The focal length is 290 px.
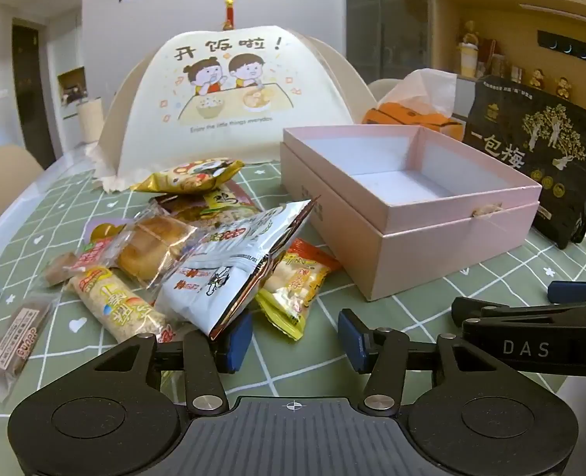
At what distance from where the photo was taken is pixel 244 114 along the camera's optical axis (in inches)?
15.25

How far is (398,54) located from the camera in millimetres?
1389

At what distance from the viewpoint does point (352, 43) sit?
1.690 meters

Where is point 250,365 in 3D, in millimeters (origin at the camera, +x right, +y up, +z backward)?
(-22, -67, -141)

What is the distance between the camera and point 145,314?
0.472 ft

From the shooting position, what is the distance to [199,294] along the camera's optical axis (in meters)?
0.114

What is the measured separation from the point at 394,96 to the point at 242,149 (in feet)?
0.858

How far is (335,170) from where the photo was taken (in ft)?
0.635

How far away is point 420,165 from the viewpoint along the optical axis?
0.367m

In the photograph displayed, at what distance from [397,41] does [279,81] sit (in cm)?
148.3

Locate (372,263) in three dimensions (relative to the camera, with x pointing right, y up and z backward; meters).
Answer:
(0.047, -0.015, -0.168)

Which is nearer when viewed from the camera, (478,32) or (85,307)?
(85,307)

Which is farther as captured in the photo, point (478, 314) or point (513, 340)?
point (478, 314)

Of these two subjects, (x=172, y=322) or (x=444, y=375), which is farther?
(x=172, y=322)

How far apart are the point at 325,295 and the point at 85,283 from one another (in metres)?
0.165

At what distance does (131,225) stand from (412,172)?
1.130ft

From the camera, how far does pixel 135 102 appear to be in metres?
0.359

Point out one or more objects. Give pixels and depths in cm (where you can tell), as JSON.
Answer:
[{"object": "silver-white bag", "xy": [229, 271], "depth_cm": 11.7}, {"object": "brown bar", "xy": [15, 349]}, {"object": "open pink box", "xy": [439, 240], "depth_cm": 17.0}, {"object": "wrapped bun", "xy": [155, 244], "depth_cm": 19.3}, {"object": "yellow pack", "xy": [295, 287], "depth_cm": 17.2}, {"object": "white folding food cover", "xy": [229, 92], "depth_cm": 38.4}]
